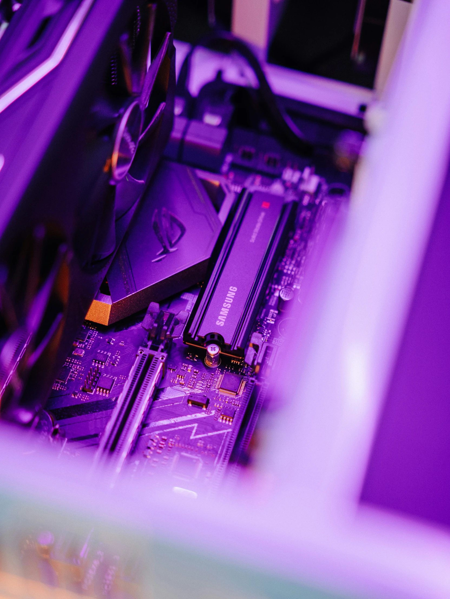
Q: Please tell me the depth of the rog logo as seen from the camera.
Options: 120.9 inches | 18.5 inches | 34.6 inches | 64.7 inches
A: 18.5 inches
Q: Distance from camera to the silver circular component at (126,141) minus distance to pixel (407,233): what is it?
Options: 6.9 inches | 3.5 inches | 4.9 inches
A: 3.5 inches
Q: Estimate how far from the lens pixel (375,344) is.
Options: 12.0 inches | 22.9 inches | 43.6 inches
A: 12.0 inches
Q: what depth is pixel (75,118) at
Options: 7.1 inches | 59.6 inches | 29.3 inches | 14.4 inches
A: 14.4 inches
Q: What distance separates pixel (156,53) from the camera?
Options: 120.5 inches | 17.3 inches | 63.0 inches | 33.0 inches
A: 17.3 inches
